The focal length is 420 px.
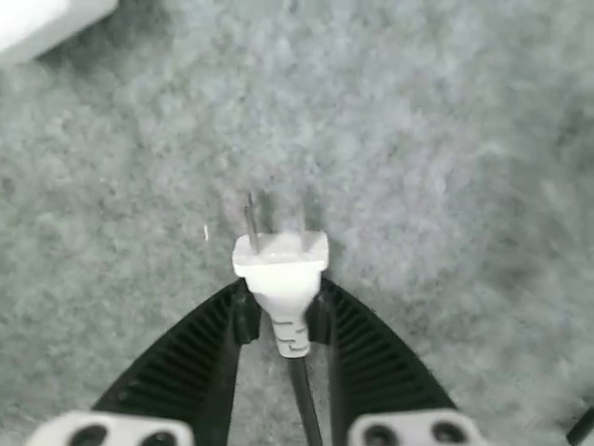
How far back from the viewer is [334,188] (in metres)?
0.10

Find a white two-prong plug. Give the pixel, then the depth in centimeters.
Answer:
(278, 263), 10.6 centimeters

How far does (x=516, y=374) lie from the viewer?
13.0 centimetres

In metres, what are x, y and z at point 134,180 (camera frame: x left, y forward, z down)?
(0.043, 0.106, -0.011)

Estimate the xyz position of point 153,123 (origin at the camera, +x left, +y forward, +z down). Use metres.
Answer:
(0.036, 0.099, -0.024)

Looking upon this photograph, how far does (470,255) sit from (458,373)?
43 mm

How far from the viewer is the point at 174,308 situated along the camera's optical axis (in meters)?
0.12

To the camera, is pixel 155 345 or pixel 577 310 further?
pixel 577 310

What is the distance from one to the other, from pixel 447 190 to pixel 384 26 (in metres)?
0.04

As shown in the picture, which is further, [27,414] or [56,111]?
[27,414]

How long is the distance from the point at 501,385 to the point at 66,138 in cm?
14.3

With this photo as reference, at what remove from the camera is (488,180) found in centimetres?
10.2

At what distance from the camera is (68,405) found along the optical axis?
5.64 inches

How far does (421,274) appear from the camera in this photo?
11.5cm

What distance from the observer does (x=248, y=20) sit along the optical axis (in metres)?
0.09

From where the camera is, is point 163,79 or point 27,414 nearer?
point 163,79

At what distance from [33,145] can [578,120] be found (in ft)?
0.42

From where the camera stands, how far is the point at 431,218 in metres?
0.11
